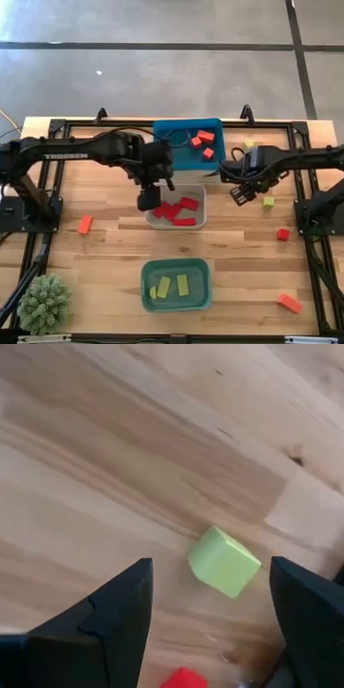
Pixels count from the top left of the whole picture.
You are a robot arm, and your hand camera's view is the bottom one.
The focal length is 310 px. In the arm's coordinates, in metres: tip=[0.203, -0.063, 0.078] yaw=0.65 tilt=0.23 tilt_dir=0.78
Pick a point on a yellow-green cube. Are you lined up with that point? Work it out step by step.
Yellow-green cube: pixel (223, 561)
Where the gripper would land: (167, 498)
Offset right in the image ≈ 0.028 m
Offset up in the image ≈ -0.033 m
Image right, in the arm's axes = (cos(yaw), sin(yaw)) = (cos(0.65), sin(0.65)) = (0.796, 0.605)
Image up, in the arm's axes = (-sin(yaw), cos(yaw)) = (-0.605, 0.796)
Move = offset right * image right + offset up * image up = 0.028 * (0.796, 0.605) + (-0.033) * (-0.605, 0.796) = (0.042, -0.009) m
Goal = tip + move = (0.203, -0.063) + (0.042, -0.009) = (0.245, -0.072) m
Length of the move = sqrt(0.042^2 + (-0.009)^2) = 0.043 m
Lined up (within 0.02 m)? 0.043 >= 0.02, so no
